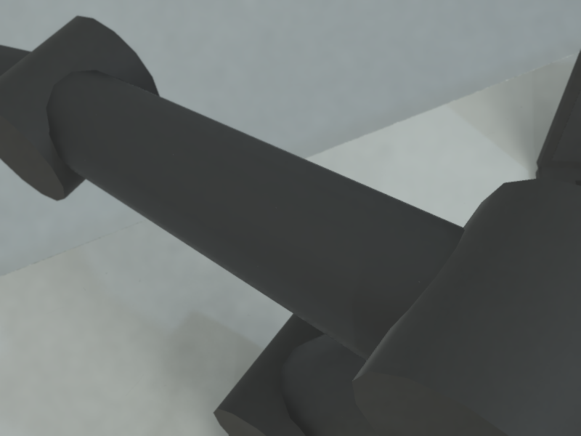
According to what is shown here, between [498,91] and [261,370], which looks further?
[498,91]

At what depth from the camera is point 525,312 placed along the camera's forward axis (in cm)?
23.4

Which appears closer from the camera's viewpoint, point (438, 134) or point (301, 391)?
point (301, 391)

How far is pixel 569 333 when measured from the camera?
23.1cm

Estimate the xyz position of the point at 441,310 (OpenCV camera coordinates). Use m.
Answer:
(0.050, 0.031, 0.247)

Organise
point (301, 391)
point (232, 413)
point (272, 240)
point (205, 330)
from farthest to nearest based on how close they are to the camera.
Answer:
point (205, 330), point (232, 413), point (301, 391), point (272, 240)

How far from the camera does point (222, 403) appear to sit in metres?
0.446

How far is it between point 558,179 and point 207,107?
1.069 m

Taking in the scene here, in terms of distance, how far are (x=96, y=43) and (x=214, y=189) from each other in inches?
7.65

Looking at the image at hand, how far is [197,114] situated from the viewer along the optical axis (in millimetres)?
407

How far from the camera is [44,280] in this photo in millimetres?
622

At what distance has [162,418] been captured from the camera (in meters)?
0.567

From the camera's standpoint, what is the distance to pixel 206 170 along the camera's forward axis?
1.174 feet

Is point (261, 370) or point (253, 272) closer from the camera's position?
point (253, 272)

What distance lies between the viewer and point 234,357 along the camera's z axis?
0.593 m

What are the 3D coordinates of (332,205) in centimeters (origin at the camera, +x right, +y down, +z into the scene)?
(1.7, -0.5, 31.1)

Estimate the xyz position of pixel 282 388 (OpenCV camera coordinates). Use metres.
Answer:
(-0.005, 0.098, 0.428)

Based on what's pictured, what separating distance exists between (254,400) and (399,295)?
0.187 meters

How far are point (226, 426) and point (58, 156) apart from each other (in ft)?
0.656

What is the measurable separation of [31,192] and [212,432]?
1075mm

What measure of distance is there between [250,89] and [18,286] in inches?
43.66

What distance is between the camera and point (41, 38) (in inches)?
67.72

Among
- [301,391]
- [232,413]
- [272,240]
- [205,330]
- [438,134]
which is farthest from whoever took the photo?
[438,134]
